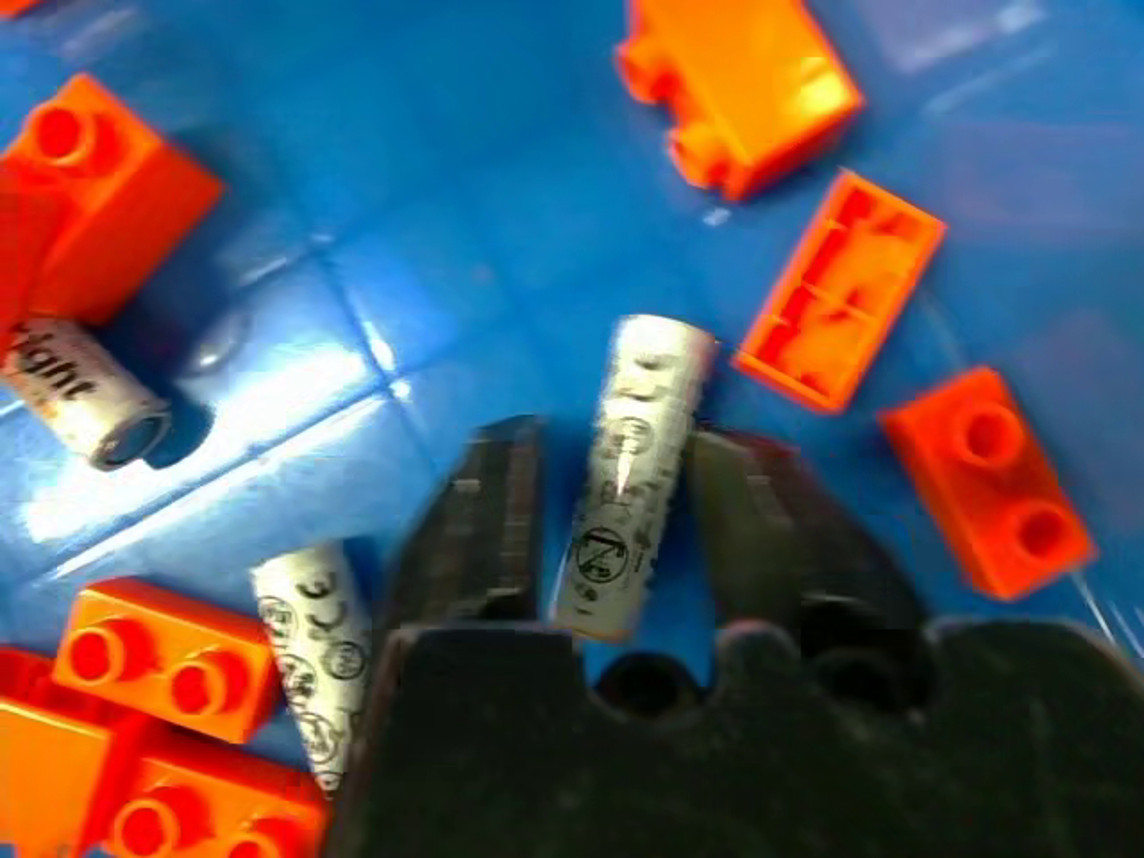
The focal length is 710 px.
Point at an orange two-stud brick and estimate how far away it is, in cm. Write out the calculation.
Location: (971, 454)
Edges: (935, 389), (1043, 583)
Size in pixels = √((1043 − 935)² + (583 − 389)²) = 222 px
Real size ≈ 3.2 cm
Depth = focal length × real size ÷ size in pixels = 710 × 3.2 ÷ 222 = 10.2 cm
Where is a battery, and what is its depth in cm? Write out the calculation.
Location: (662, 356)
Edges: (589, 466), (673, 490)
Size in pixels = √((673 − 589)² + (490 − 466)²) = 87 px
Real size ≈ 1.4 cm
Depth = focal length × real size ÷ size in pixels = 710 × 1.4 ÷ 87 = 11.4 cm
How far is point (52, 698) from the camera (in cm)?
10.6
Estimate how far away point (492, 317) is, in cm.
11.9
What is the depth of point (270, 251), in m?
0.120
